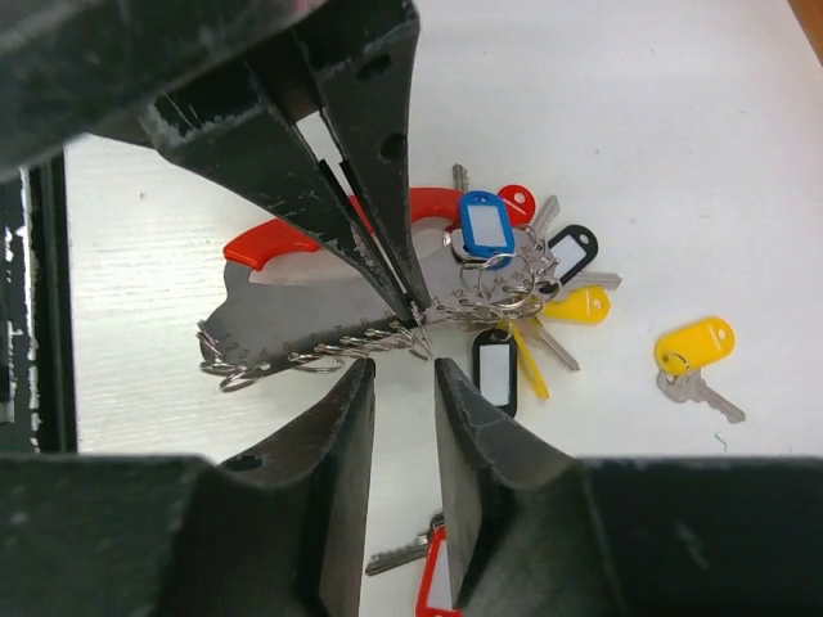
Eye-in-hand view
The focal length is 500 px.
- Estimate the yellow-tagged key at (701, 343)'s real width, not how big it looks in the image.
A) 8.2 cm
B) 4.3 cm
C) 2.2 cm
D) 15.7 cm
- C
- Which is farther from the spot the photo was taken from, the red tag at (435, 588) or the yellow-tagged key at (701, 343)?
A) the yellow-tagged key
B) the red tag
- A
